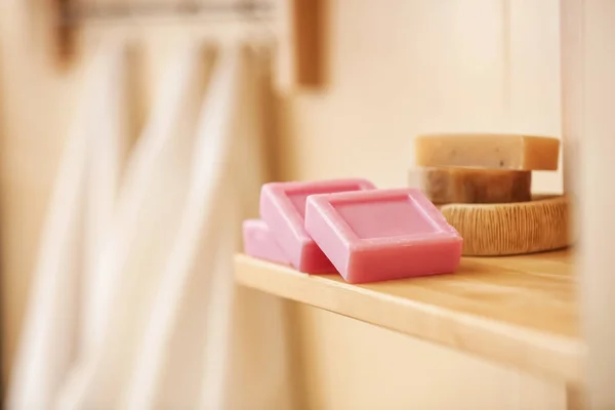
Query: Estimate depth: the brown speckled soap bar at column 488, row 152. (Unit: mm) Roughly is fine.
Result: 625 mm
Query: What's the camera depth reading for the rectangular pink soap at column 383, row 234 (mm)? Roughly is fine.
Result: 587 mm
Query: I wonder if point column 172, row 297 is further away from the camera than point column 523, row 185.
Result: Yes
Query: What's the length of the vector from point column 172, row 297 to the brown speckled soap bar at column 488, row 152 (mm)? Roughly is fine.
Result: 311 mm
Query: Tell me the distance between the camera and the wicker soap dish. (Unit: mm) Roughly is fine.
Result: 607 mm
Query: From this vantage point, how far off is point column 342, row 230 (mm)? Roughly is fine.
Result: 574 mm
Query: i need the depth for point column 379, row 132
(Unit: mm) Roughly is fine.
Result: 832 mm
